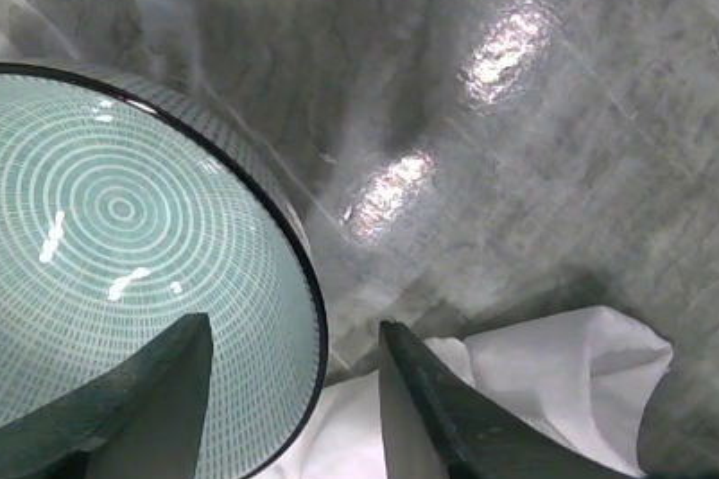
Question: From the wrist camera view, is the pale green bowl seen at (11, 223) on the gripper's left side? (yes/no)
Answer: Yes.

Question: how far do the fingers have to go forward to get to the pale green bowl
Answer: 3.5 cm in the pointing direction.

